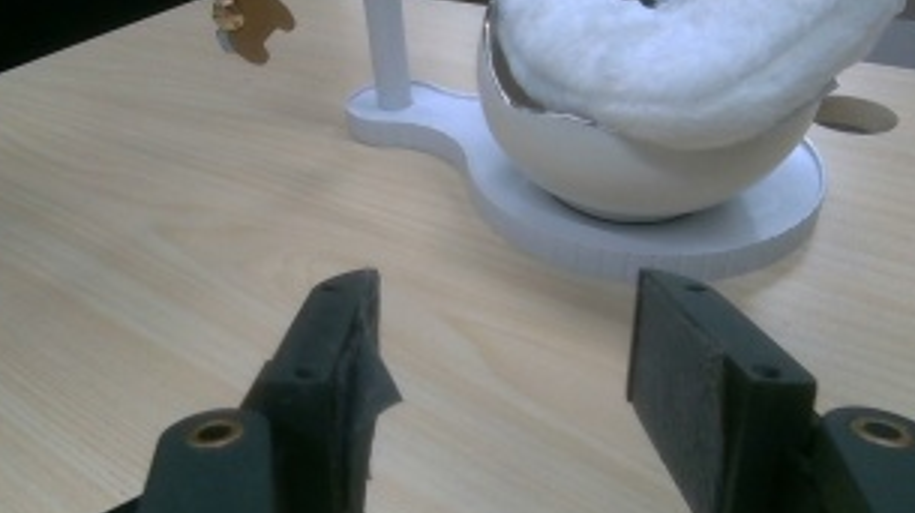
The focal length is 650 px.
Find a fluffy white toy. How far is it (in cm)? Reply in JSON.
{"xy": [682, 28], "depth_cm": 20.3}
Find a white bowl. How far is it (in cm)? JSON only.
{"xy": [625, 178], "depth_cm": 23.4}
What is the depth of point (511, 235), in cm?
29.0
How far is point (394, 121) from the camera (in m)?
0.362
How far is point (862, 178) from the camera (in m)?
0.318
